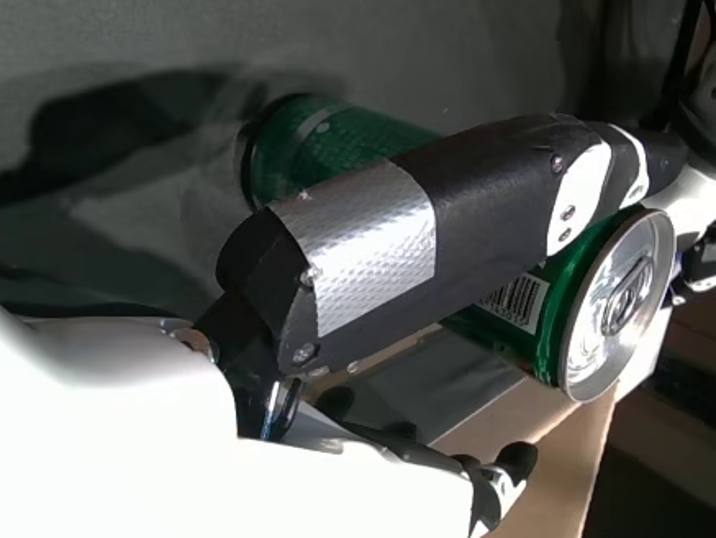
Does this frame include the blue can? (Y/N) N
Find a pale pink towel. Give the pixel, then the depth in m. I don't see the pale pink towel anywhere in the frame.
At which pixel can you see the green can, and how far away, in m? [554, 307], 0.143 metres
